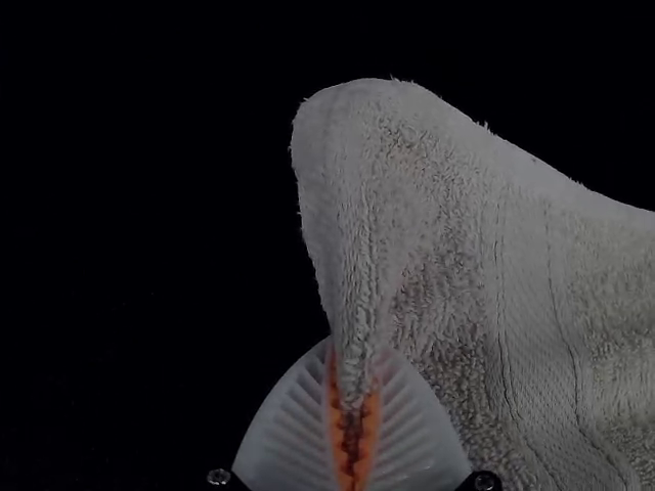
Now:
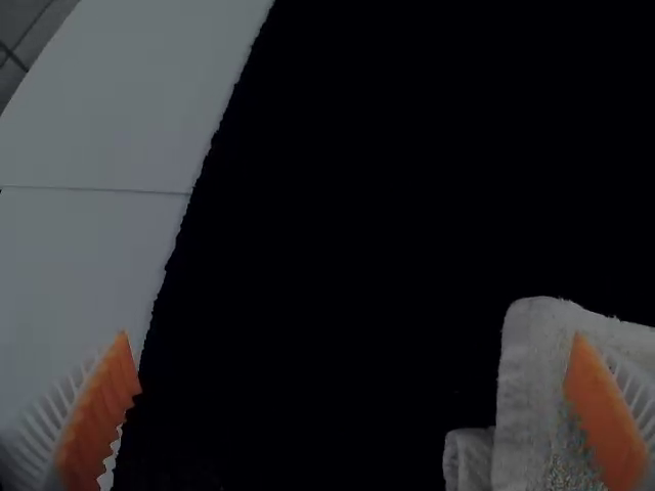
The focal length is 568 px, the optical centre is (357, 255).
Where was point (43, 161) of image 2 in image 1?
out of view
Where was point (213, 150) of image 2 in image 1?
out of view
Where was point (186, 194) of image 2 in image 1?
out of view
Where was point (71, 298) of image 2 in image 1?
out of view
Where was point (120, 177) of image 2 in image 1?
out of view
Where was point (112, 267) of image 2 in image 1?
out of view
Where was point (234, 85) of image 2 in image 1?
out of view
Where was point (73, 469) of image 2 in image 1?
on the gripper
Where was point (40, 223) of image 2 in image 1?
out of view
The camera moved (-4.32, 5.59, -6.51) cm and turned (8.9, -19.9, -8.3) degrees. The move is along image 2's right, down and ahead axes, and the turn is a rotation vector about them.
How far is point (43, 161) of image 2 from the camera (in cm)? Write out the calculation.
Match in image 1: out of view, so can't triangulate
Depth by eye ≈ 30.7 cm
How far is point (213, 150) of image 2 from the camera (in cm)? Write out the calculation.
Match in image 1: out of view, so can't triangulate
Depth by eye ≈ 28.3 cm
